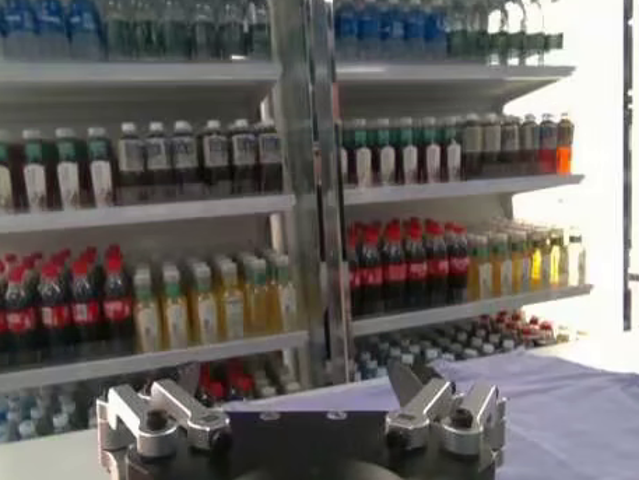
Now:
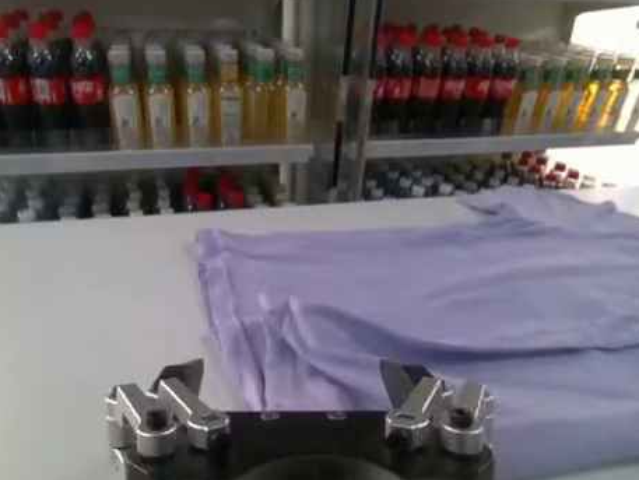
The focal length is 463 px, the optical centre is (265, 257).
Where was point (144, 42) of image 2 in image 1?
[162, 264]
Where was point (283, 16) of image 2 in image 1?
[272, 232]
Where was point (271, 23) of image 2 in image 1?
[263, 237]
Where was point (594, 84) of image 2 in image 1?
[537, 252]
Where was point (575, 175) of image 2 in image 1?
[548, 327]
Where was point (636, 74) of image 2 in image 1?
[571, 239]
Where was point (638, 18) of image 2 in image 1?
[558, 197]
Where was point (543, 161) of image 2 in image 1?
[517, 317]
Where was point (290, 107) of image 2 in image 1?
[283, 302]
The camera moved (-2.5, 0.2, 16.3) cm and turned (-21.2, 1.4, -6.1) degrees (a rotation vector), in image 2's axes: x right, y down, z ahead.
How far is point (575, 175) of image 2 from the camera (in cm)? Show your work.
Same point in image 1: (548, 327)
Lens distortion: small
Corrected for the turn = (548, 327) rotated by (21.2, -1.4, 6.1) degrees = (533, 183)
Disparity in x = 533 - 575 = -42 px
Pixels from centre = 533 - 265 = 268 px
Depth = (focal length * move right - pixels from centre * move ahead) / disparity = (463 * (-2.5) - 268 * 16.3) / (-42) = (-1157.5 - 4368.4) / (-42) = -5525.9 / (-42) = 131.6 cm
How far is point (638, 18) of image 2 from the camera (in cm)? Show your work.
Same point in image 1: (558, 197)
Lens distortion: small
Corrected for the turn = (558, 197) rotated by (21.2, -1.4, 6.1) degrees = (589, 44)
Disparity in x = 589 - 638 = -49 px
Pixels from centre = 589 - 265 = 324 px
Depth = (focal length * move right - pixels from centre * move ahead) / disparity = (463 * (-2.5) - 324 * 16.3) / (-49) = (-1157.5 - 5281.2) / (-49) = -6438.7 / (-49) = 131.4 cm
